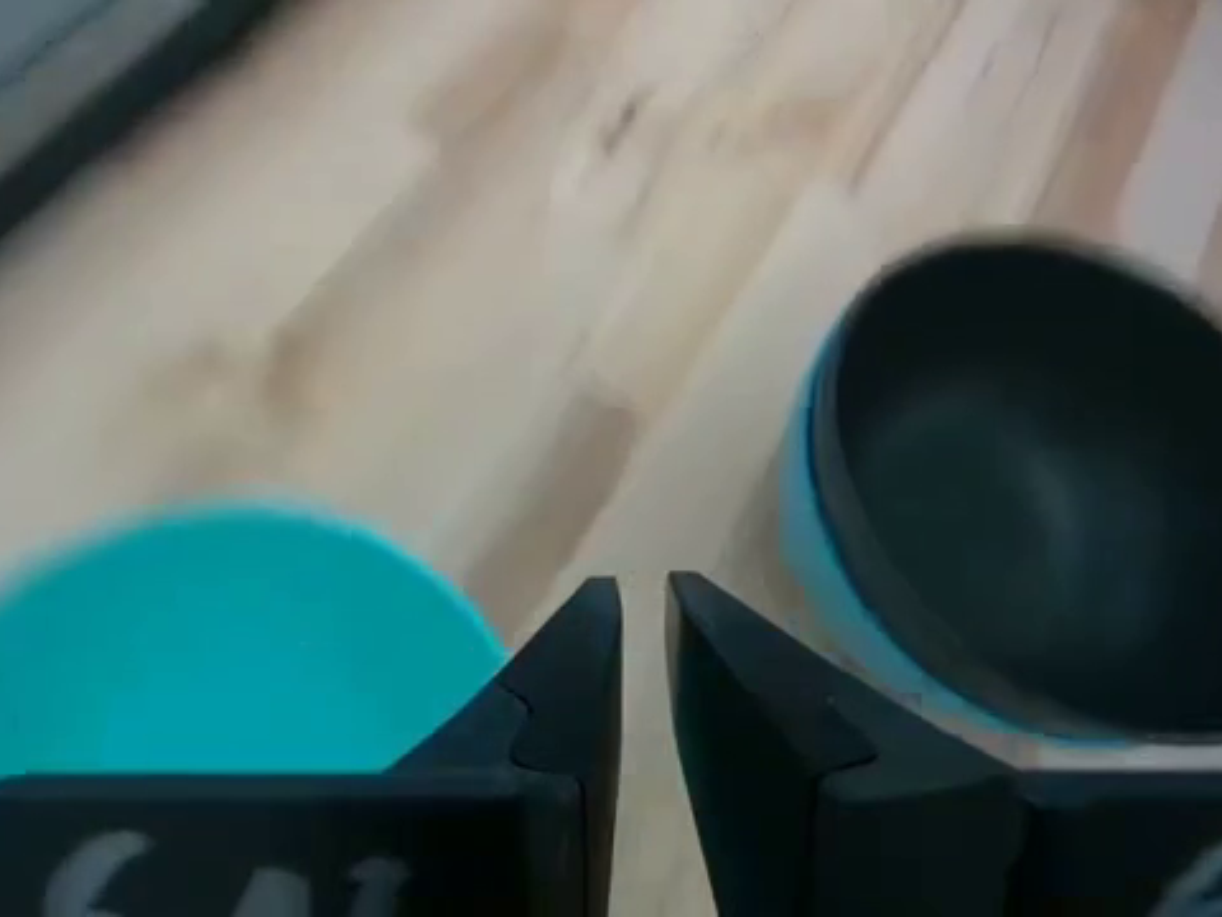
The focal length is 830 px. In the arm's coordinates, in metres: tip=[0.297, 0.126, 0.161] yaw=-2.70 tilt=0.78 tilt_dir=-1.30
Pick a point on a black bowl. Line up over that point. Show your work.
Black bowl: at (1065, 485)
Where the gripper would land: (510, 741)
Gap right in the image ≈ 0.180 m
Gap up in the image ≈ 0.080 m
Image right, in the arm's axes = (cos(yaw), sin(yaw)) = (cos(-2.70), sin(-2.70)) = (-0.904, -0.427)
Image up, in the arm's axes = (-sin(yaw), cos(yaw)) = (0.427, -0.904)
Move = gap right × image right + gap up × image up = 0.180 × (-0.904, -0.427) + 0.080 × (0.427, -0.904) = (-0.129, -0.149) m
Target = tip + move = (0.297, 0.126) + (-0.129, -0.149) = (0.168, -0.023) m
Distance to move = √((-0.129)² + (-0.149)²) = 0.197 m
Lined up before moving (within 0.02 m)? 0.197 ≥ 0.02, so no
